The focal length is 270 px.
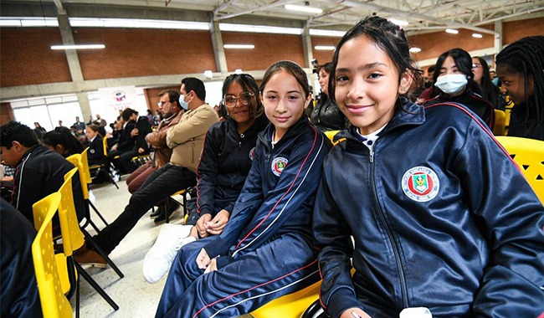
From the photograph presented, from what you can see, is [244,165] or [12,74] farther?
[12,74]

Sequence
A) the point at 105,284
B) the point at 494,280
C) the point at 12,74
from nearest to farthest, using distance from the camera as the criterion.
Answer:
the point at 494,280, the point at 105,284, the point at 12,74

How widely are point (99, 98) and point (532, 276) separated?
39.0ft

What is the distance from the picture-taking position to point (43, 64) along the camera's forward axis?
29.7 feet

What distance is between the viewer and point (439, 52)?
17.6 meters

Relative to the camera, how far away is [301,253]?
3.64ft

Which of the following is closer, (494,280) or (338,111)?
(494,280)

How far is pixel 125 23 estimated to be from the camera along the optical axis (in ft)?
32.7

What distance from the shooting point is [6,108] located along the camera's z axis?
969 centimetres

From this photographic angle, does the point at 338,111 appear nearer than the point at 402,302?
No

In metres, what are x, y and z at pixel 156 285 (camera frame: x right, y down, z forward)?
(-0.89, 0.98, 2.11)

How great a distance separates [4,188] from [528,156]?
4.41 m

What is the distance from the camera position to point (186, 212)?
8.61 feet

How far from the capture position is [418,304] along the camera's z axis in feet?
2.44

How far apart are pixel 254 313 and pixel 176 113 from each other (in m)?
2.53

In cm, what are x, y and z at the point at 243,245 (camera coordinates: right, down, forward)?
(-13, 39, 122)

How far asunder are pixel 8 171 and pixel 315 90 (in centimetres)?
1433

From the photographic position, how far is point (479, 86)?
2.21 m

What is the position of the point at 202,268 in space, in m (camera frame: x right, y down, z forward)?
(-0.31, 0.48, 1.20)

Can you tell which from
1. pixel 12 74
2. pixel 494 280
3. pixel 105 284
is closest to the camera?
pixel 494 280

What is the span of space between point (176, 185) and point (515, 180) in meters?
2.35

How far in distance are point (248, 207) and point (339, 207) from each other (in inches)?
23.9

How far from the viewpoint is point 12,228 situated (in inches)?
38.1
